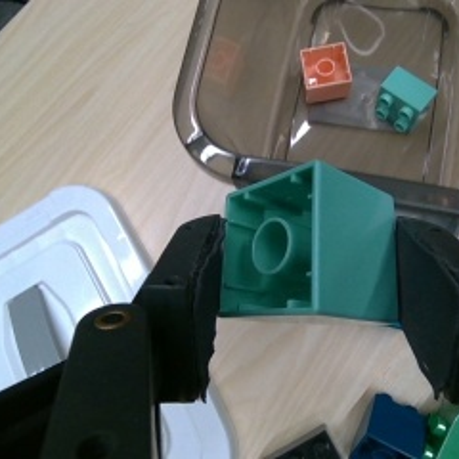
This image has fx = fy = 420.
For the teal square toy brick at pixel (406,94), the width is 3.2 centimetres.
The camera is separated from the teal square toy brick at pixel (406,94) by 26.6 centimetres.
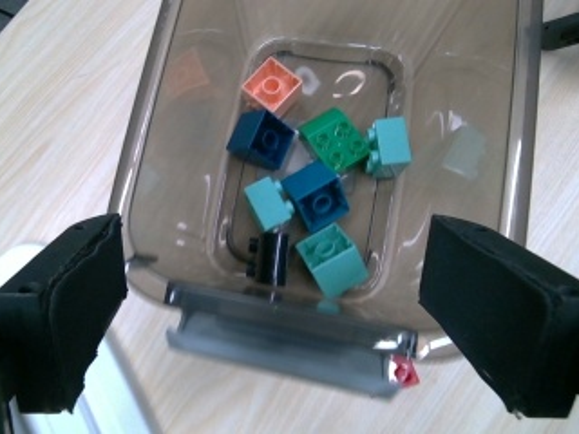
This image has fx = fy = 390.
For the teal block at pixel (328,250), the width is 3.2 centimetres.
The camera is separated from the teal block at pixel (328,250) by 26.0 centimetres.
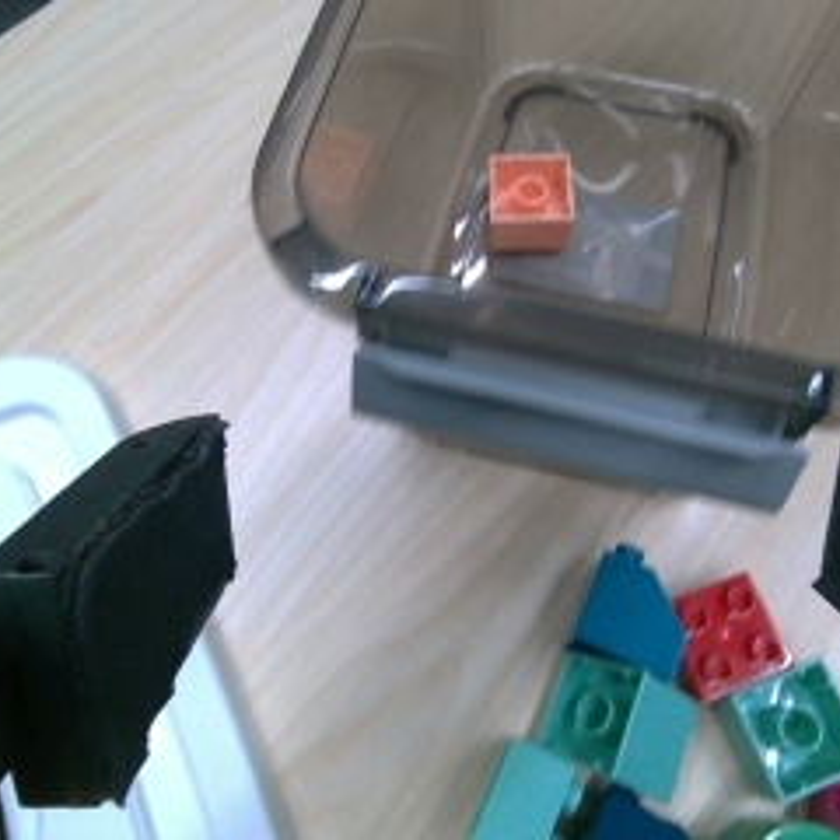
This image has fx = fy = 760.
For the mint-green brick at pixel (617,722), the width is 4.1 centimetres.
The camera is separated from the mint-green brick at pixel (617,722) by 22.5 centimetres.
